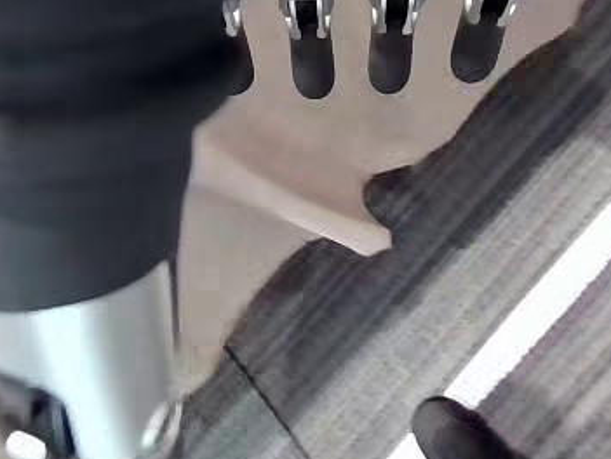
**Which has more distance from the camera: the point at x=296, y=279 or the point at x=39, y=14?
(A) the point at x=39, y=14
(B) the point at x=296, y=279**
B

**Please tell me whether the point at x=496, y=266 or the point at x=302, y=11 is farther from the camera.
(A) the point at x=302, y=11
(B) the point at x=496, y=266**
B

**How far does the point at x=214, y=33 lie from the point of view of this shot?
(A) 6.3 cm
(B) 3.3 cm
(C) 1.7 cm**
A

**How far off is the point at x=496, y=266 from the point at x=39, y=14?
(A) 122.9 cm
(B) 31.5 cm
(C) 62.2 cm
(D) 15.9 cm**
C

